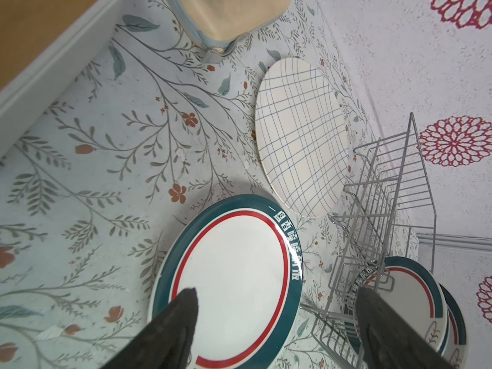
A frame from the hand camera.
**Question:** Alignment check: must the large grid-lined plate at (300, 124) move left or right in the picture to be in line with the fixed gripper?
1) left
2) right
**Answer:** 1

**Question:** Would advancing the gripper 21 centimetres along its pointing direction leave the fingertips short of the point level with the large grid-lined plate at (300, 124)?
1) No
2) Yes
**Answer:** 2

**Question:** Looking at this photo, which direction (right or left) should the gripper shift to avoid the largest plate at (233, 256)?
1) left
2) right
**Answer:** 2

